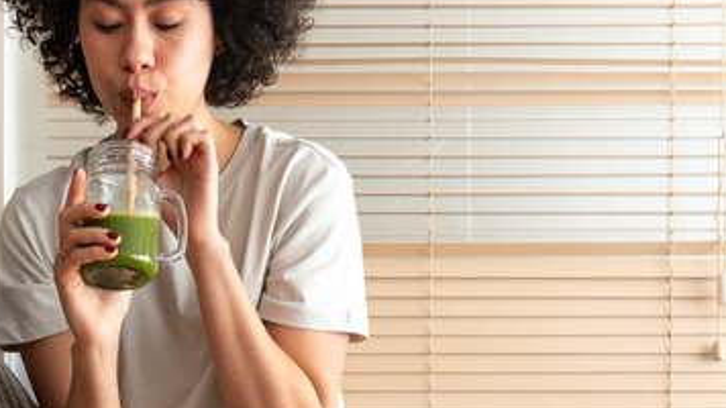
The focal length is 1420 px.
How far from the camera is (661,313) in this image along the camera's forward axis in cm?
201

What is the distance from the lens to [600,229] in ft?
6.64

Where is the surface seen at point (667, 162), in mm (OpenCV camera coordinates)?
(440, -61, 2030)

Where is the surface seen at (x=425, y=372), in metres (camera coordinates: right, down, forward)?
(0.09, 0.24, 2.02)

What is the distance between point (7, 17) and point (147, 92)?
53 cm

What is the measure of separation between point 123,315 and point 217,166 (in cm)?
19

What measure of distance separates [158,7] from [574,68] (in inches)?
26.3

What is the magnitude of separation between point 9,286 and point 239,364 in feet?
1.13

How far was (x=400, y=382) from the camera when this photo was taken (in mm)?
2017

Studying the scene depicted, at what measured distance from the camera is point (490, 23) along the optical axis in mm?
2050

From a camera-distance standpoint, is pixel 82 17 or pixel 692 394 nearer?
pixel 82 17

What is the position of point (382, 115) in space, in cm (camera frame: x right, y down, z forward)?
(3, -13, 205)

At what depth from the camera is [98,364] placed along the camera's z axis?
5.08ft

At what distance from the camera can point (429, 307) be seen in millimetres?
2023

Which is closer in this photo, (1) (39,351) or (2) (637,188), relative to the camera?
(1) (39,351)

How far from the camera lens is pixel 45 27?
185 cm

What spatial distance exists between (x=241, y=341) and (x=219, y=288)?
0.06 m

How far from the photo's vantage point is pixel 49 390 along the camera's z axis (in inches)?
66.0

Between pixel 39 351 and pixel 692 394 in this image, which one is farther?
pixel 692 394

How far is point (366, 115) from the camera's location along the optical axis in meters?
2.05

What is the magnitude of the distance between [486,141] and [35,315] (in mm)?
704
